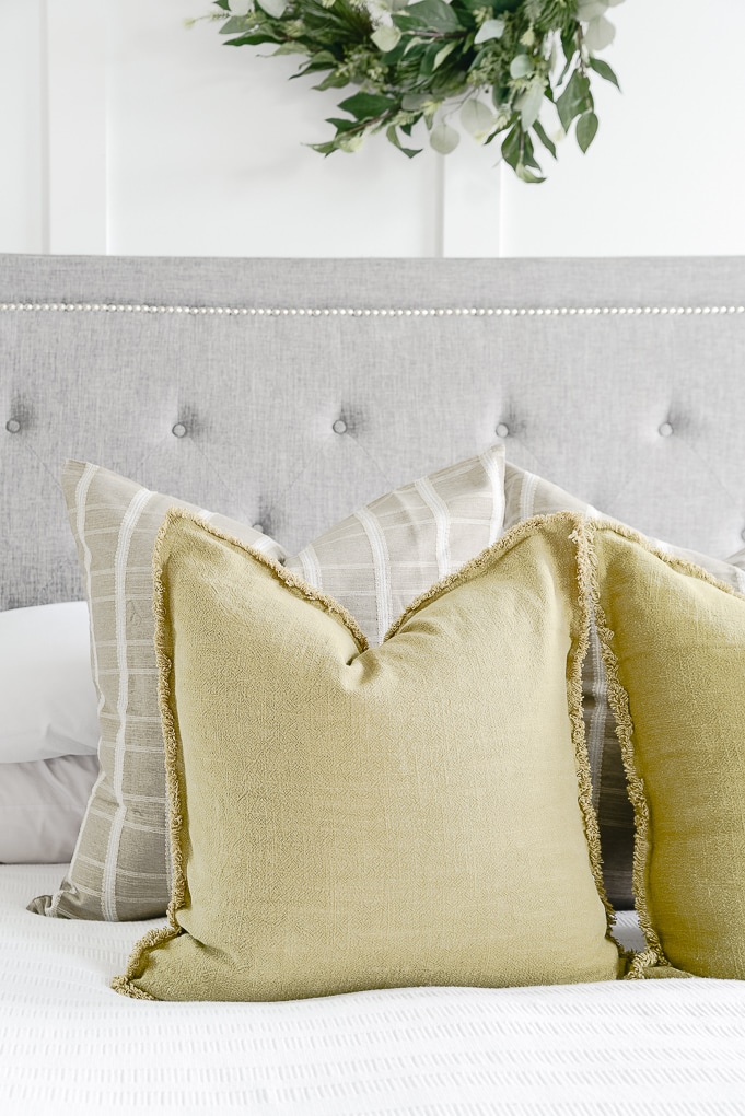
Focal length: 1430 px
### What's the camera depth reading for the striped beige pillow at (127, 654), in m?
roughly 1.66m

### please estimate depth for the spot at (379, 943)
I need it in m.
roughly 1.41m

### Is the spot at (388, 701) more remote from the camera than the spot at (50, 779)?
no

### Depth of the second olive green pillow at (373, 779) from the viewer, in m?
roughly 1.42m

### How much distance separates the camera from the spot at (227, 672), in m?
roughly 1.47m

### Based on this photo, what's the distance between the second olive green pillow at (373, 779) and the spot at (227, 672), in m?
roughly 0.19m

